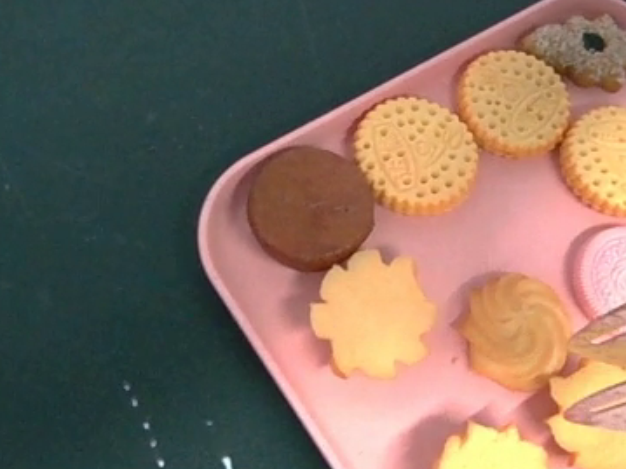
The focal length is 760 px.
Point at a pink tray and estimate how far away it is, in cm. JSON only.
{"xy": [379, 422], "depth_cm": 25.0}
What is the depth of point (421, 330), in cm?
25.4
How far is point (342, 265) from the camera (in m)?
0.264
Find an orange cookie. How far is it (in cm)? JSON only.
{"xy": [374, 312], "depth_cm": 25.3}
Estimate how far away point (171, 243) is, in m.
0.267
